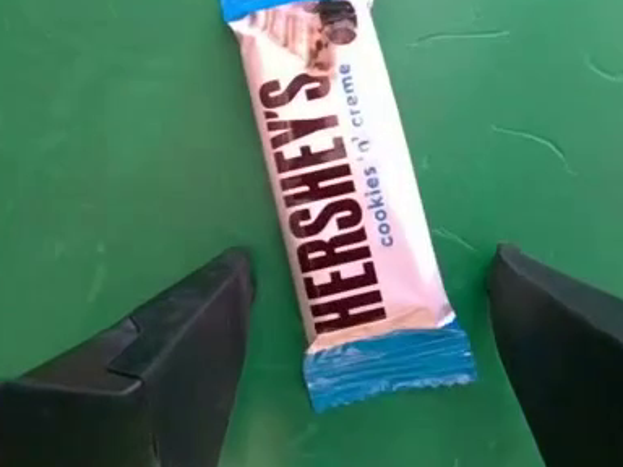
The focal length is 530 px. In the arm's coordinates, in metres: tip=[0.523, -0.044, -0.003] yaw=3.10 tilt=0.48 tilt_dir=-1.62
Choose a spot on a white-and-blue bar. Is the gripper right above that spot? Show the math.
White-and-blue bar: at (343, 180)
Going straight down, the gripper lands at: (375, 270)
Gap right in the image ~ -0.008 m
Gap up in the image ~ 0.017 m
Image right, in the arm's axes = (cos(yaw), sin(yaw)) = (cos(3.10), sin(3.10)) = (-0.999, 0.042)
Image up, in the arm's axes = (-sin(yaw), cos(yaw)) = (-0.042, -0.999)
Move = gap right * image right + gap up * image up = -0.008 * (-0.999, 0.042) + 0.017 * (-0.042, -0.999) = (0.007, -0.017) m
Target = tip + move = (0.523, -0.044) + (0.007, -0.017) = (0.530, -0.061) m
Distance to move = sqrt(0.007**2 + (-0.017)**2) = 0.018 m
Lined up (within 0.02 m)? 0.018 < 0.02, so yes
